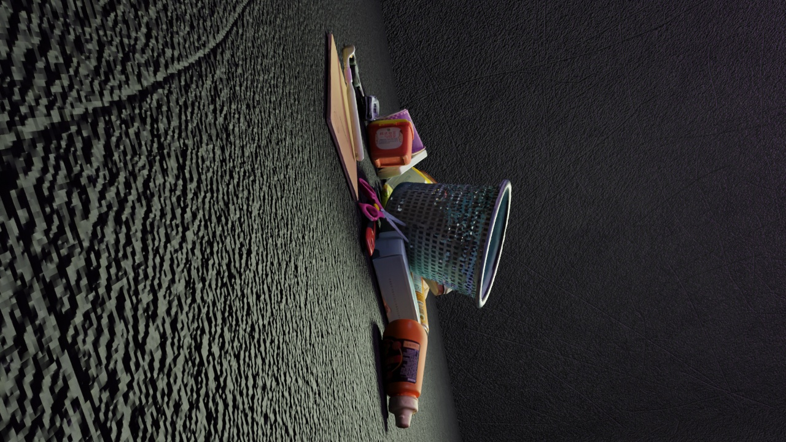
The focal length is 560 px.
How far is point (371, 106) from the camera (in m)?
1.085
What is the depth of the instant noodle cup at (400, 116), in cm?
126.0
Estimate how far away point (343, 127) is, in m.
0.802
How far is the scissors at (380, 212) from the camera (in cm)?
88.0
